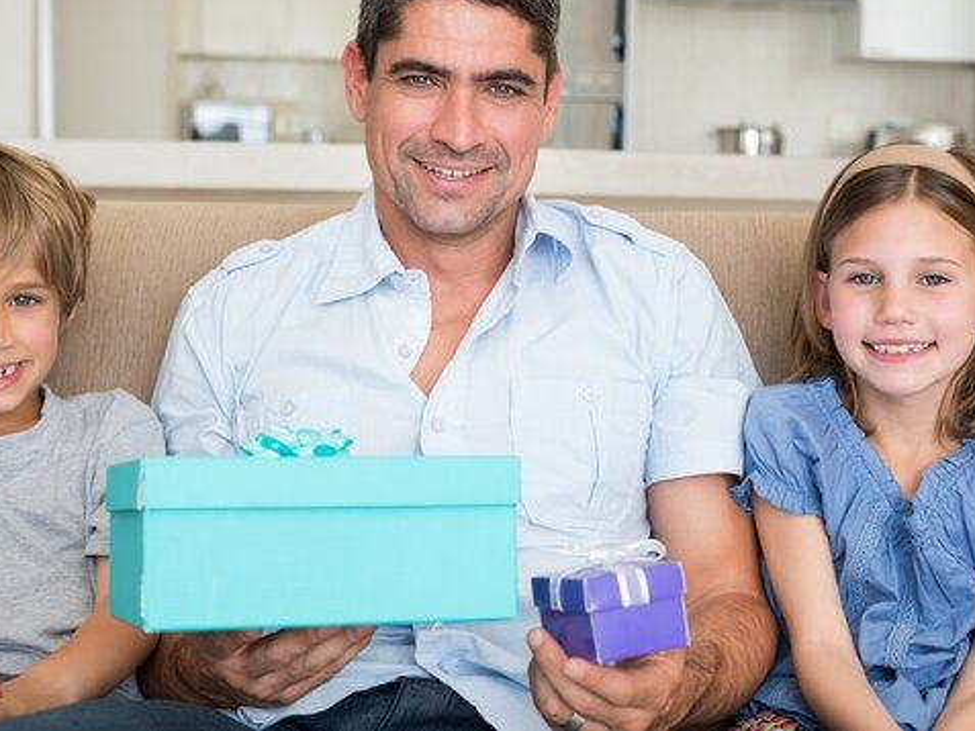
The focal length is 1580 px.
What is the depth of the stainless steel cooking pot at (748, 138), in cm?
614.5
